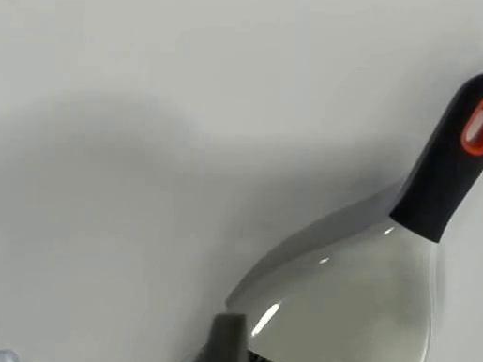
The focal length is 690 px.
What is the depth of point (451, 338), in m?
0.480
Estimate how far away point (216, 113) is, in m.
0.408
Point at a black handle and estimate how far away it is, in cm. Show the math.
Position in the image: (476, 123)
Endpoints: (431, 137), (482, 170)
Apparent size = sqrt((482 - 431)**2 + (170 - 137)**2) = 61 px
Actual size ~ 3.5 cm
Distance from the camera = focal length * actual size / apparent size = 690 * 3.5 / 61 = 39.6 cm
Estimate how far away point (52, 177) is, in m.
0.422
